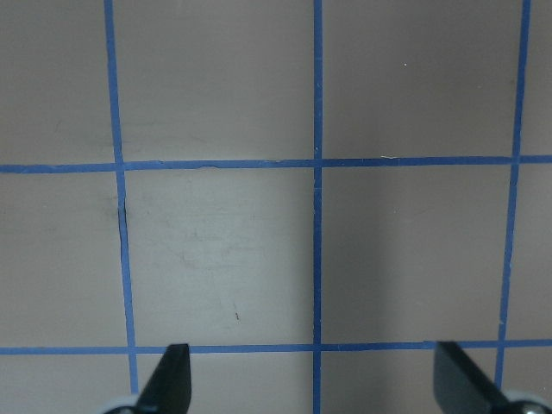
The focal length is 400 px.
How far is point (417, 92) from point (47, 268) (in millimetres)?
504

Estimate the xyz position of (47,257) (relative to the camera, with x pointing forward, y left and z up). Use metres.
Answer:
(0.498, 0.291, -0.064)

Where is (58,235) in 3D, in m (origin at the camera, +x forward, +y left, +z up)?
(0.495, 0.275, -0.037)

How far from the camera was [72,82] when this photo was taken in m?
0.47

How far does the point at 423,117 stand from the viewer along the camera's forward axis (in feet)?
1.57

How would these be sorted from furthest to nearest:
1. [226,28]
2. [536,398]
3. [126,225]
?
[536,398], [126,225], [226,28]

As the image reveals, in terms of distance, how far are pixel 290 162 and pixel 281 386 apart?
0.965 feet

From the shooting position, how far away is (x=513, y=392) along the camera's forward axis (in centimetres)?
52.8

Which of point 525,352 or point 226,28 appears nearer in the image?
point 226,28

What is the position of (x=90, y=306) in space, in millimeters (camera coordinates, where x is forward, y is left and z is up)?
(508, 242, -128)

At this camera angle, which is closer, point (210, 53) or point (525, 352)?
point (210, 53)

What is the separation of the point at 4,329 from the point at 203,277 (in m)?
0.27

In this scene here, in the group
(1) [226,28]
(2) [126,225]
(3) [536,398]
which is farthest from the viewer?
(3) [536,398]

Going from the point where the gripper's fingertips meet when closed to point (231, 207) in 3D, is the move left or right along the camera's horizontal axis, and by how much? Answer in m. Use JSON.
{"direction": "left", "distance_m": 0.071}

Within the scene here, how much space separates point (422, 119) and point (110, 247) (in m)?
0.41

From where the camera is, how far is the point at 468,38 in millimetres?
465

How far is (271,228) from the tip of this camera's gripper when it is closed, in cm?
33.7

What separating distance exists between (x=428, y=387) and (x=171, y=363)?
498mm

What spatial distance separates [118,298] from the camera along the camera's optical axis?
19.95 inches

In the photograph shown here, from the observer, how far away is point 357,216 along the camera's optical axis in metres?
0.49

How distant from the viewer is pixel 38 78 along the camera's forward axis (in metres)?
0.47

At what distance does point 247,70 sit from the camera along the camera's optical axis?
1.537 feet

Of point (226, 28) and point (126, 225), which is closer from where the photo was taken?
point (226, 28)

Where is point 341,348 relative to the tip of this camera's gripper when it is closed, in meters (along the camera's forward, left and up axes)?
(0.358, -0.069, -0.127)

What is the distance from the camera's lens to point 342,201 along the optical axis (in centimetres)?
49.1

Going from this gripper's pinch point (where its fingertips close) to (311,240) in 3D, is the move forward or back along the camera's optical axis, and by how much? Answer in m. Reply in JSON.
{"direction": "forward", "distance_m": 0.337}

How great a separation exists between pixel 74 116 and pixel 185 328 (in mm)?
293
